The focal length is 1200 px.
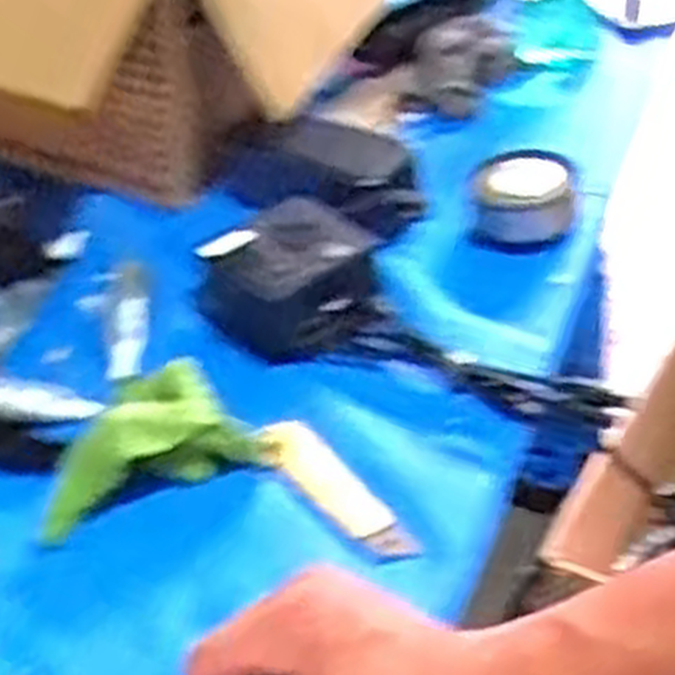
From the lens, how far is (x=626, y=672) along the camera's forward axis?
424 mm

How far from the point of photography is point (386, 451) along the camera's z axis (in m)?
0.590

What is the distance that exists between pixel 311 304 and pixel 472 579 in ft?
0.601

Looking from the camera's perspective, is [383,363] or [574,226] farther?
[574,226]

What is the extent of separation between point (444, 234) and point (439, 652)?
31.6cm

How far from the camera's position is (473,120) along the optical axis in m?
0.811

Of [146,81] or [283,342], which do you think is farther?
[146,81]

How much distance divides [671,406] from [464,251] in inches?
27.83

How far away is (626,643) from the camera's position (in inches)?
16.66

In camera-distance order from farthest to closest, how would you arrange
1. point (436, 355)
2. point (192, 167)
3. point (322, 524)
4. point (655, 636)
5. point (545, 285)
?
point (192, 167)
point (545, 285)
point (436, 355)
point (322, 524)
point (655, 636)

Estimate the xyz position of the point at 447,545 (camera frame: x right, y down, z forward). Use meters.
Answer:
(0.050, 0.093, 0.541)

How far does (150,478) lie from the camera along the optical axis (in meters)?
0.592

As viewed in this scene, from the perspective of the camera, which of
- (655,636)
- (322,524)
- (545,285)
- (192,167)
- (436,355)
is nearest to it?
(655,636)

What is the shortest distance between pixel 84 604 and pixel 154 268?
0.799 feet

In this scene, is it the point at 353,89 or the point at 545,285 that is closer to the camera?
the point at 545,285

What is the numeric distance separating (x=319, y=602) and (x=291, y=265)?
24.0 centimetres

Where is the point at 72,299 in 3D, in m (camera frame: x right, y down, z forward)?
(-0.152, -0.022, 0.714)

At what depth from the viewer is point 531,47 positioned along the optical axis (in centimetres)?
85.3

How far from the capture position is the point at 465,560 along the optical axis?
53.4 centimetres

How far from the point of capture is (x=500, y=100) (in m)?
0.825

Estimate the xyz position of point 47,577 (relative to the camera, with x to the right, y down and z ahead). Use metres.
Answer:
(-0.129, 0.108, 0.561)

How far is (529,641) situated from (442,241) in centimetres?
31.6

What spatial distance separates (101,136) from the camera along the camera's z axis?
2.490 feet
